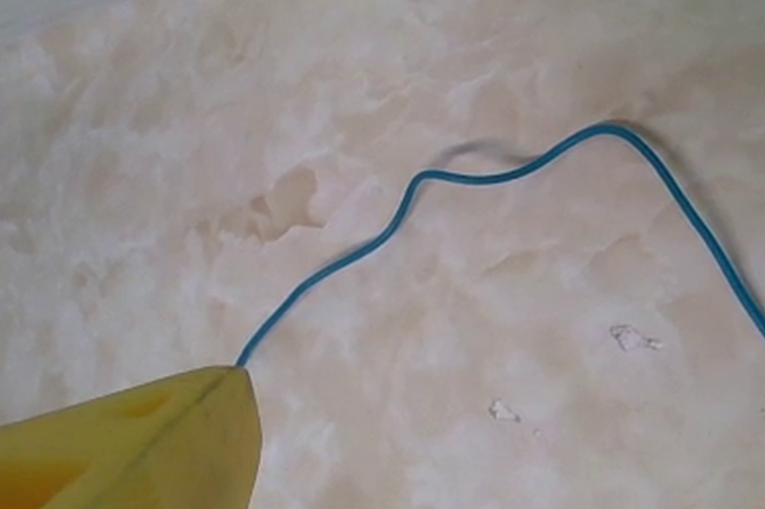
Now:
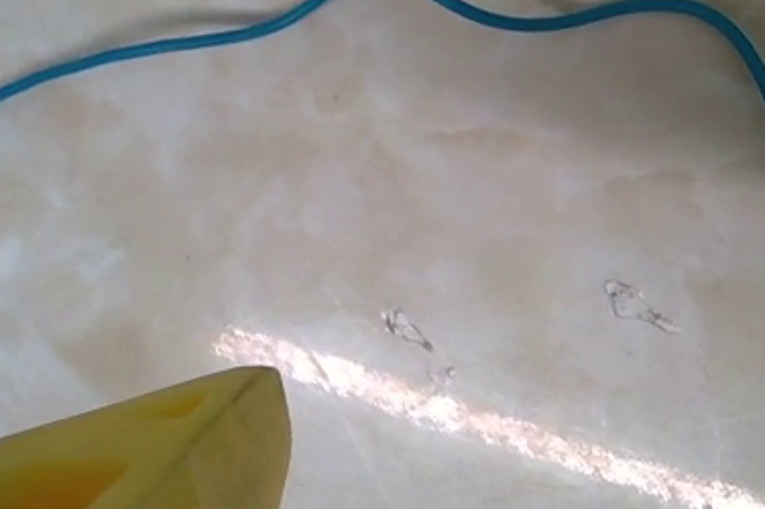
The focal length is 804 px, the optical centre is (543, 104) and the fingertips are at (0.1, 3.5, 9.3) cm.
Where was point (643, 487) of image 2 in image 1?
[683, 475]
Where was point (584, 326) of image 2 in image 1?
[607, 366]
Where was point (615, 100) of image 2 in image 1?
[578, 205]
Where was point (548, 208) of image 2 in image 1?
[561, 292]
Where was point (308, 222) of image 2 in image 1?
[430, 359]
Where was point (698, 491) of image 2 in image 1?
[720, 464]
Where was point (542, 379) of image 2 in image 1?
[593, 416]
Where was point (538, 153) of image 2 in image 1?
[546, 258]
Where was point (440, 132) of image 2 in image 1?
[488, 268]
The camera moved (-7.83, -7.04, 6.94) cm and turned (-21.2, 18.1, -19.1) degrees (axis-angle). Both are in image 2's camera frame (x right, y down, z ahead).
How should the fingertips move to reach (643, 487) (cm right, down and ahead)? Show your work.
Match in image 1: (683, 475)
Lens distortion: small
Corrected for the turn = (683, 475) rotated by (21.2, -18.1, 19.1) degrees = (356, 142)
Disparity in y = 142 − 487 = -345 px
Pixels from centre = 142 − 104 = 38 px
Depth = (focal length × move down − pixels from centre × move ahead) / disparity = (804 × (-7.04) − 38 × 6.94) / (-345) = (-5660.16 − 263.72) / (-345) = -5923.88 / (-345) = 17.2 cm
Right of the camera = (x − centre x) × depth / focal length = (643 − 543) × 17.2 / 804 = 2.1 cm
Down from the camera = (y − centre y) × depth / focal length = (487 − 104) × 17.2 / 804 = 8.2 cm
From the fingertips = (right, down, depth) − fingertips = (2.1, 8.2, 17.2) − (0.1, 3.5, 9.3) = (2.0, 4.7, 7.9) cm
Between the fingers? no
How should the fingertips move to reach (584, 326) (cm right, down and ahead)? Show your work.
Match in image 1: (607, 366)
Lens distortion: small
Corrected for the turn = (607, 366) rotated by (21.2, -18.1, 19.1) degrees = (314, 30)
Disparity in y = 30 − 326 = -296 px
Pixels from centre = 30 − 104 = -74 px
Depth = (focal length × move down − pixels from centre × move ahead) / disparity = (804 × (-7.04) − (-74) × 6.94) / (-296) = (-5660.16 − (-513.56)) / (-296) = -5146.6 / (-296) = 17.4 cm
Right of the camera = (x − centre x) × depth / focal length = (584 − 543) × 17.4 / 804 = 0.9 cm
Down from the camera = (y − centre y) × depth / focal length = (326 − 104) × 17.4 / 804 = 4.8 cm
From the fingertips = (right, down, depth) − fingertips = (0.9, 4.8, 17.4) − (0.1, 3.5, 9.3) = (0.8, 1.3, 8.1) cm
Between the fingers? no
